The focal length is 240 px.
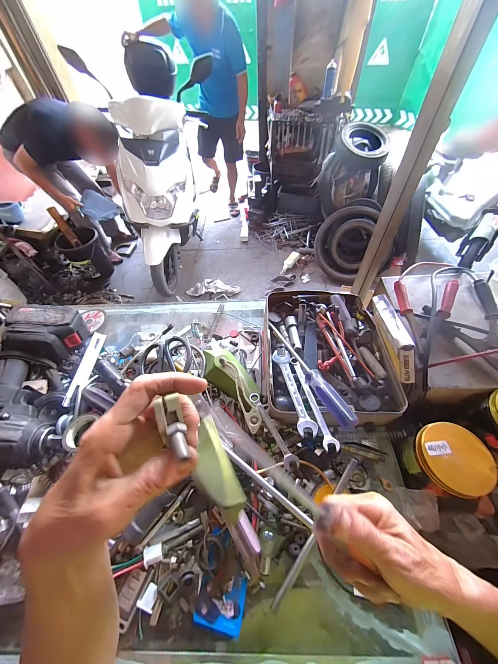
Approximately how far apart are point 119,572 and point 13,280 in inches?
81.69

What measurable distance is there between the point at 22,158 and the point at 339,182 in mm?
2213

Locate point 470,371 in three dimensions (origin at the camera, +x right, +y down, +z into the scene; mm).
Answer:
(328, 58, 361)

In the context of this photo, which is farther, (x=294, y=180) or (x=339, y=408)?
(x=294, y=180)

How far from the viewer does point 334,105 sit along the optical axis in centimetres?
191.2

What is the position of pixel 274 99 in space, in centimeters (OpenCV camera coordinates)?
(22.7, -206.3, 216.2)

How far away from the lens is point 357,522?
196 millimetres

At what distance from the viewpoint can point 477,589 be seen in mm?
199

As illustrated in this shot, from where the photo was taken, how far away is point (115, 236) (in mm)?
2335

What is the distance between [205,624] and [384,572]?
0.23 metres

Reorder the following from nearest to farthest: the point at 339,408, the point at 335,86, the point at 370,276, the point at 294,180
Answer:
the point at 339,408 < the point at 370,276 < the point at 335,86 < the point at 294,180

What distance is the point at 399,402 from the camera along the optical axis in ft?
1.20

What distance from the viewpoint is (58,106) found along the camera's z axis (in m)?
1.52

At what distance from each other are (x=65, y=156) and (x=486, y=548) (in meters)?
2.63

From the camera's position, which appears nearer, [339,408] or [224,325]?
[339,408]

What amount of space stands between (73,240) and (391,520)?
2477 millimetres

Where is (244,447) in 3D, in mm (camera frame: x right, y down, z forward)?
(-7, 169, 356)

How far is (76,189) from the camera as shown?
193.2cm

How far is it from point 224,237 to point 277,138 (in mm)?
951

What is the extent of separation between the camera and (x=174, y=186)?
1.53 m

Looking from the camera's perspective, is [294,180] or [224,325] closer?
[224,325]

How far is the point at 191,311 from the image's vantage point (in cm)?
54.5

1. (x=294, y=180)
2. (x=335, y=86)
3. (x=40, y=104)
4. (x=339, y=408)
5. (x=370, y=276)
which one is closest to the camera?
(x=339, y=408)
